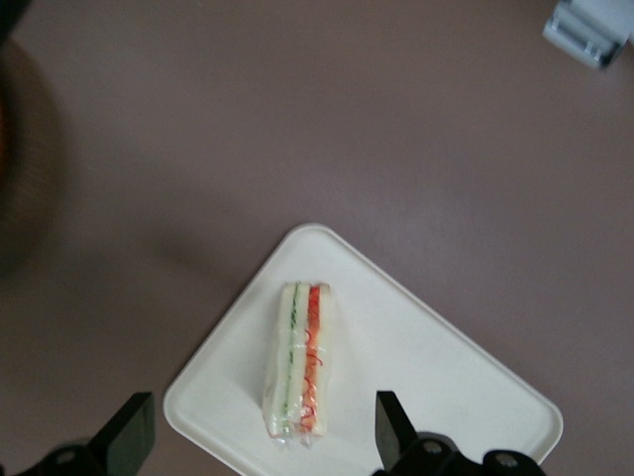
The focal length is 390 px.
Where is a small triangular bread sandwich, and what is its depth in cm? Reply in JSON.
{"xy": [298, 358], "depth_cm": 34.5}
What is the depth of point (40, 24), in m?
0.371
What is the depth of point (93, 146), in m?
0.382
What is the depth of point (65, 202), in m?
0.385
